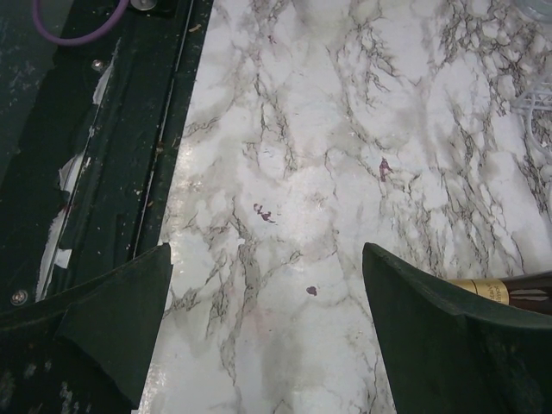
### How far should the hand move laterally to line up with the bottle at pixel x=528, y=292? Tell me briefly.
Looks like 20.6 centimetres right.

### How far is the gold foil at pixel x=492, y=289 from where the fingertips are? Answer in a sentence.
Distance is 21.9 centimetres.

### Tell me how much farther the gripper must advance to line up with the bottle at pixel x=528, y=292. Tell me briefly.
About 4.0 centimetres along the axis.

